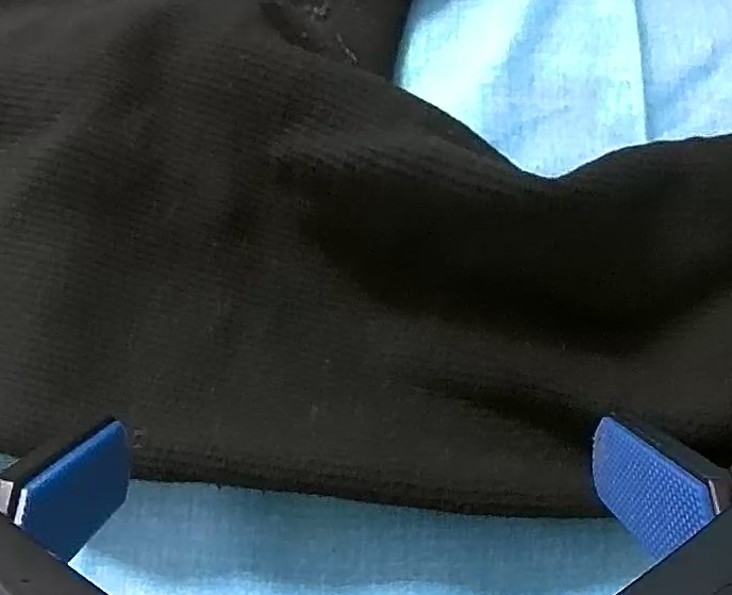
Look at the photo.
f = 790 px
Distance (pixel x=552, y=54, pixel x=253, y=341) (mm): 133
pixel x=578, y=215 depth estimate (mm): 209
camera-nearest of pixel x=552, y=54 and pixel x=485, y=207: pixel x=485, y=207
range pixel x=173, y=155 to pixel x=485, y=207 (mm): 91
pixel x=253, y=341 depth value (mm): 219
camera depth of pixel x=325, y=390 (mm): 217
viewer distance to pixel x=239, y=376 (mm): 217
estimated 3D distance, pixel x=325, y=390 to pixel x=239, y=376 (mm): 24
